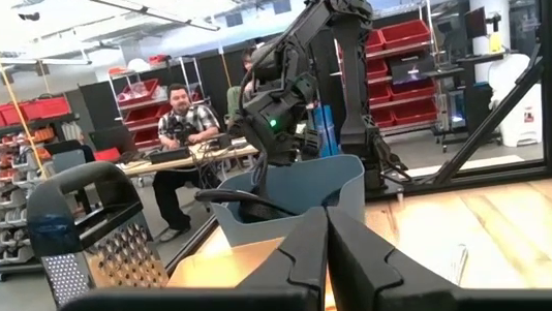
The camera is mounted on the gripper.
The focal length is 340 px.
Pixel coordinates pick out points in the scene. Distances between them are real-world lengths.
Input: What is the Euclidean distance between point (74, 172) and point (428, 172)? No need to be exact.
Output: 0.7 m
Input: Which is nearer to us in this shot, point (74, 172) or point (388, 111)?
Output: point (74, 172)
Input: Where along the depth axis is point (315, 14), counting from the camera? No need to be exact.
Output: 0.6 m
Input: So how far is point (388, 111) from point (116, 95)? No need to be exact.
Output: 3.8 m
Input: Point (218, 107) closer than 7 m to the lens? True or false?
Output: true
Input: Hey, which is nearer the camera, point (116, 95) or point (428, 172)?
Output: point (428, 172)
